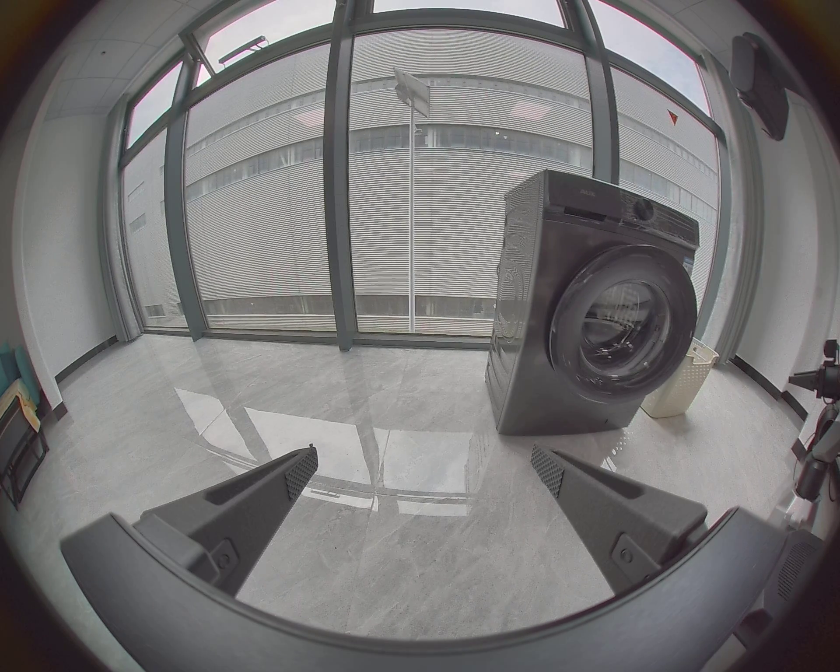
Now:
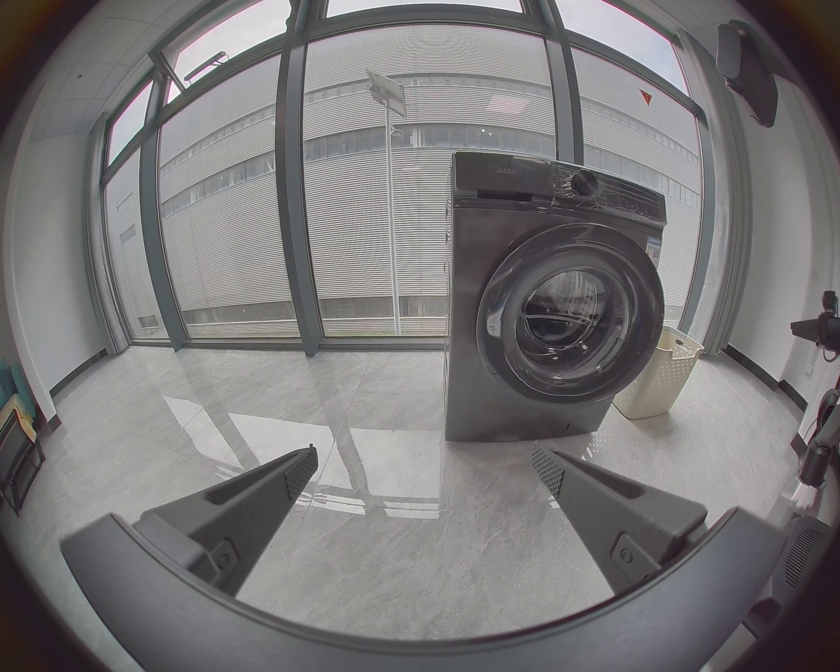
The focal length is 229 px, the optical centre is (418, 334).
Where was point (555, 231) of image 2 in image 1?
[618, 248]
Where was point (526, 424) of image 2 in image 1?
[572, 419]
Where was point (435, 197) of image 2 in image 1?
[480, 201]
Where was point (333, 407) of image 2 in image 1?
[379, 402]
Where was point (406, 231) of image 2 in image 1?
[450, 231]
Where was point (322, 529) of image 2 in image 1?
[390, 525]
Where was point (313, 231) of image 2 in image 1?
[349, 226]
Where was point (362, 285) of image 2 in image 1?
[402, 282]
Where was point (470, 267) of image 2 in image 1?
[550, 274]
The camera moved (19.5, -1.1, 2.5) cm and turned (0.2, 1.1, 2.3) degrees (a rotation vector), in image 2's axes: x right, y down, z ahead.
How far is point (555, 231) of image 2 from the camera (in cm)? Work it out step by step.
In image 1: (618, 248)
Lens distortion: too large to triangulate
Depth ≈ 43.5 cm
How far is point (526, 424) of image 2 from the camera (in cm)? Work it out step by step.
In image 1: (572, 419)
Lens distortion: too large to triangulate
Depth ≈ 68.5 cm
